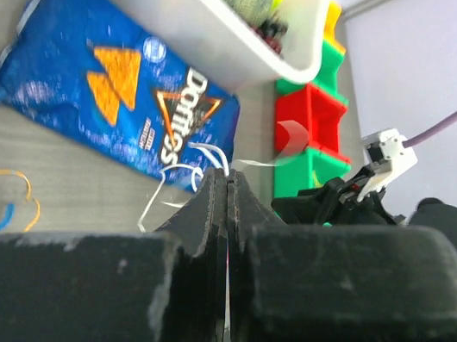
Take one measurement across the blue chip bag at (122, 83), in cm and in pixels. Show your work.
Real size ≈ 28.4 cm
Edge pixels: (17, 28), (232, 142)
Size in the image = √((232 − 17)² + (142 − 28)²) = 243 px
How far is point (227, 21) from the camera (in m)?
0.36
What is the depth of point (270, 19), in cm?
54.9
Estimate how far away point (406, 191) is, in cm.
82.0
